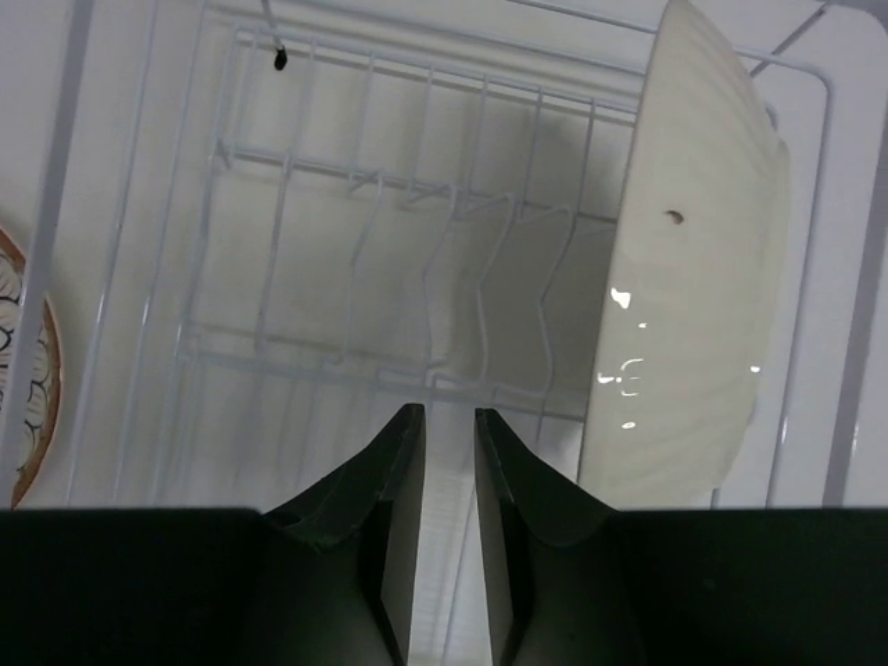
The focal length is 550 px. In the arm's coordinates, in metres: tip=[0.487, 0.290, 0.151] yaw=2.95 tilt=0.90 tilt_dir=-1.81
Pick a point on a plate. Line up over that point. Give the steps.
Plate: at (42, 410)
Spot straight below the gripper: (428, 392)
Gap right in the picture ≈ -0.194 m
Gap up in the picture ≈ -0.007 m
Picture right, in the arm's axes = (cos(yaw), sin(yaw)) = (cos(2.95), sin(2.95)) = (-0.982, 0.190)
Picture up, in the arm's axes = (-sin(yaw), cos(yaw)) = (-0.190, -0.982)
Move = gap right × picture right + gap up × picture up = -0.194 × (-0.982, 0.190) + (-0.007) × (-0.190, -0.982) = (0.192, -0.030) m
New position = tip + move = (0.487, 0.290) + (0.192, -0.030) = (0.679, 0.260) m
Length of the move = √(0.192² + (-0.030)²) = 0.194 m
Lined up already (within 0.02 m)? 0.194 ≥ 0.02, so no
